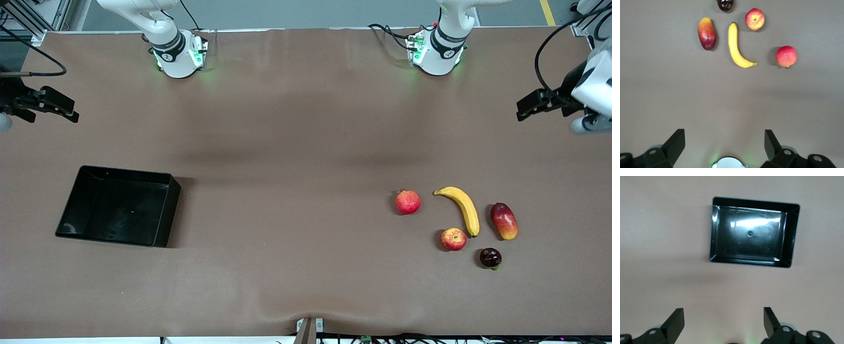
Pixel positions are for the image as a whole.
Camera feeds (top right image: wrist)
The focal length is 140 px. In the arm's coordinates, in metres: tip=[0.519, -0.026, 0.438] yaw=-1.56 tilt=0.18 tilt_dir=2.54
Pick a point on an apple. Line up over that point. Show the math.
Apple: pixel (754, 19)
Spot straight below the gripper: (741, 76)
Offset right in the picture ≈ 0.054 m
Offset up in the picture ≈ 0.214 m
Picture right, in the arm's axes = (cos(yaw), sin(yaw)) = (cos(-1.56), sin(-1.56)) = (0.011, -1.000)
Picture up, in the arm's axes = (-sin(yaw), cos(yaw)) = (1.000, 0.011)
Move = offset right · picture right + offset up · picture up = 0.054 · (0.011, -1.000) + 0.214 · (1.000, 0.011) = (0.215, -0.052) m
Target = tip + move = (0.519, -0.026) + (0.215, -0.052) = (0.734, -0.078) m
Length of the move = √(0.215² + (-0.052)²) = 0.221 m
Lined up before the move (within 0.02 m)? 0.221 ≥ 0.02, so no
